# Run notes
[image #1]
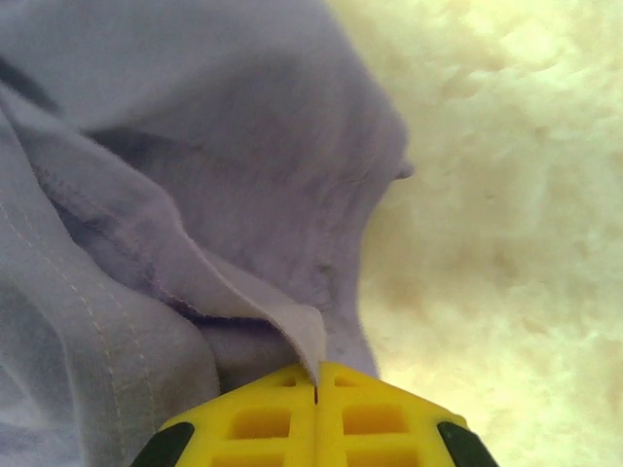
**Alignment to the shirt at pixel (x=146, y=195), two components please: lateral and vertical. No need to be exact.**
In its own frame, the gripper should go toward the shirt at pixel (x=146, y=195) by 5 cm left and 3 cm up.

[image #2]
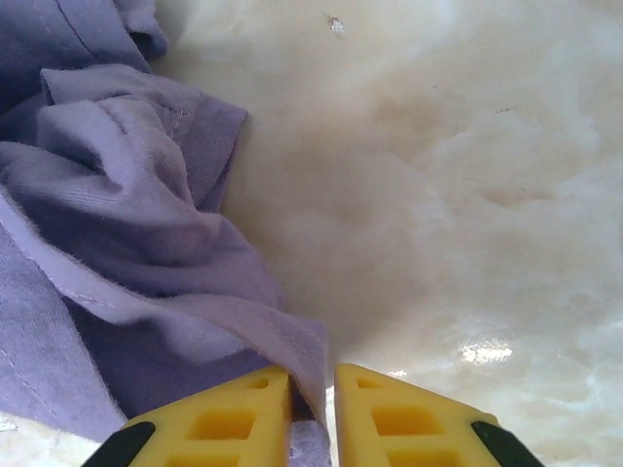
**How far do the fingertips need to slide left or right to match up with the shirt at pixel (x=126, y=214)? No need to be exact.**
The sideways correction needed to align the end effector with the shirt at pixel (x=126, y=214) is 4 cm left.

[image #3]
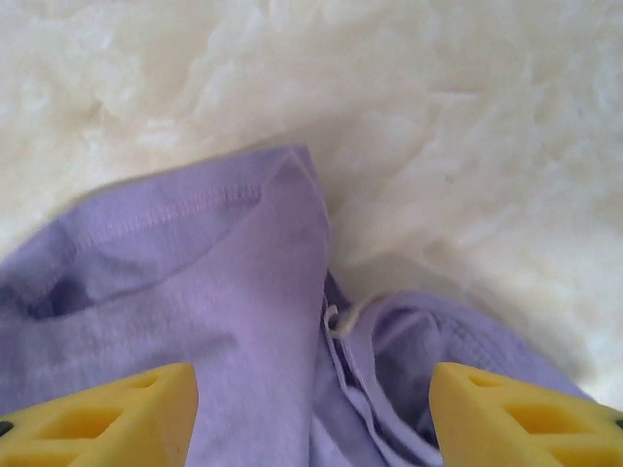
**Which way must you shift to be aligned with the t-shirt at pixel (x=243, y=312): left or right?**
In this image, the t-shirt at pixel (x=243, y=312) sits on the gripper's left.

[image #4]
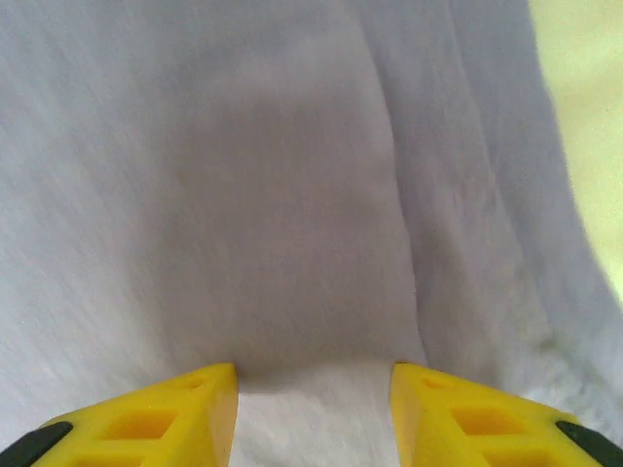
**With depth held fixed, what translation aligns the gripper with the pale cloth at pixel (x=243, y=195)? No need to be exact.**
Pointing the fingers straight at the pale cloth at pixel (x=243, y=195) calls for a shift of 2 cm left and 4 cm up.

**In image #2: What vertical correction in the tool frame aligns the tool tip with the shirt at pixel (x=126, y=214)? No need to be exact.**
For the arm to point straight at the shirt at pixel (x=126, y=214), its up/down shift in the gripper's own frame is 4 cm up.

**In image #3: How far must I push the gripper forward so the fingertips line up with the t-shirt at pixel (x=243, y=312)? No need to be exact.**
The gripper's remaining advance to be level with the t-shirt at pixel (x=243, y=312) is 6 cm.

